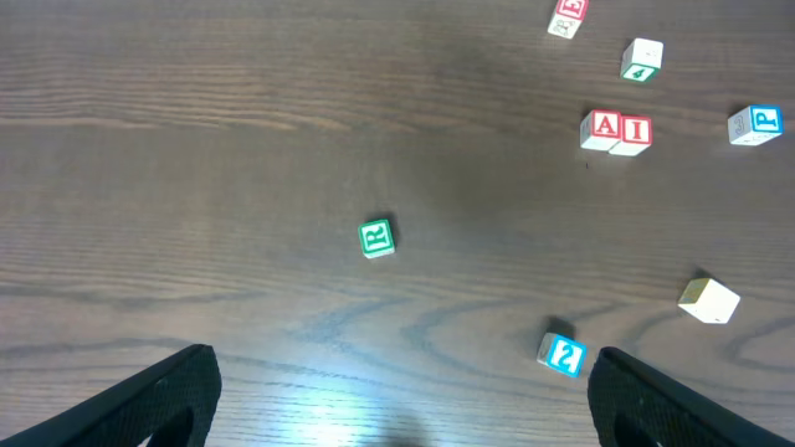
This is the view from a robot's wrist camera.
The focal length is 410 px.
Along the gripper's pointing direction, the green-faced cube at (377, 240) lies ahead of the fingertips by 0.271 m.
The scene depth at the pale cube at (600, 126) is 0.405 m.
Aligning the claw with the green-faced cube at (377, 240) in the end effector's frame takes 0.022 m to the left and 0.113 m down.
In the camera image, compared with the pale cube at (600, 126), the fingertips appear lower.
